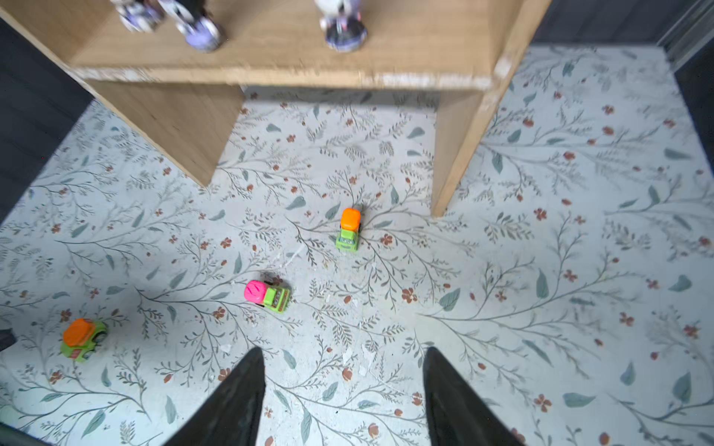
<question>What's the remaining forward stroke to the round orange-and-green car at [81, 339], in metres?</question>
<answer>Ignoring sideways offset, the round orange-and-green car at [81, 339] is ahead of the fingertips along the approach axis by 0.165 metres.</answer>
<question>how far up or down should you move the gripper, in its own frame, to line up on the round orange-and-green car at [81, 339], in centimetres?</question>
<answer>The up/down move of the end effector in its own frame that lines it up with the round orange-and-green car at [81, 339] is 19.3 centimetres down.</answer>
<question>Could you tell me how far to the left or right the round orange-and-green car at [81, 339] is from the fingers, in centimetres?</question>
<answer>Taken left-right from the claw, the round orange-and-green car at [81, 339] is located 34.0 centimetres left.</answer>
